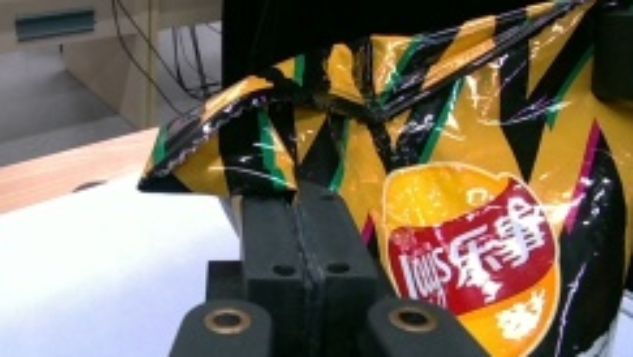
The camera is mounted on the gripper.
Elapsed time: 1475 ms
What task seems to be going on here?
A gripper seems to be grasping or handling a shiny snack bag.
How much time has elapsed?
1475 ms
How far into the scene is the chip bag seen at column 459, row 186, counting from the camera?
15 cm.
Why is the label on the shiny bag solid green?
The label isn't green; it is red and yellow with white writing.
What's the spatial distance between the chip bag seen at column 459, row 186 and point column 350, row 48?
5 cm.
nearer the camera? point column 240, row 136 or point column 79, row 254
Point column 240, row 136.
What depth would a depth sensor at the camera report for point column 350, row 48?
17 cm.
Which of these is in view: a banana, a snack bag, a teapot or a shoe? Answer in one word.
Bag
